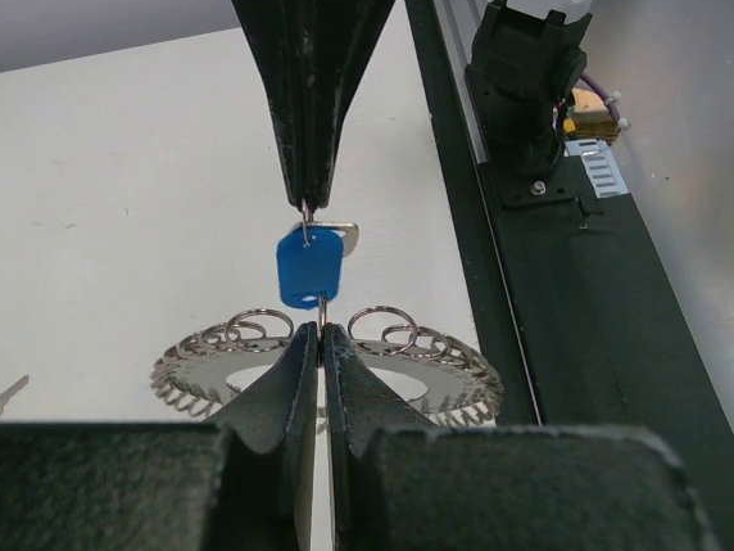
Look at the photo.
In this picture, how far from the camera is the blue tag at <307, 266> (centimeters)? 16.6 centimeters
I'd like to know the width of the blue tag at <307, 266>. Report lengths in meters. 0.021 meters
